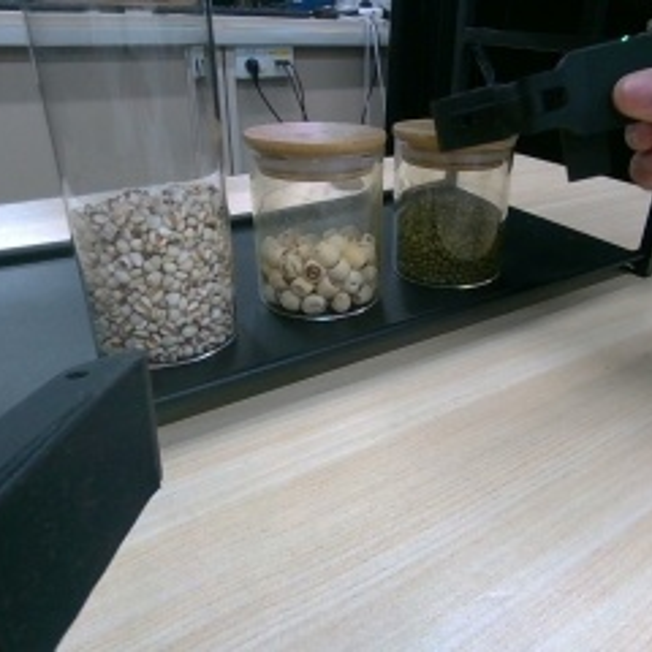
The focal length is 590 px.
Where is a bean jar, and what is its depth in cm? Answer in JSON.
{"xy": [316, 175], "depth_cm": 27.8}
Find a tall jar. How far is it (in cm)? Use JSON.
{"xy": [123, 52], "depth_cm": 20.2}
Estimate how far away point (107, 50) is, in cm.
20.1
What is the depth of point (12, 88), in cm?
165.3
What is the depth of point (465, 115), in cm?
27.8
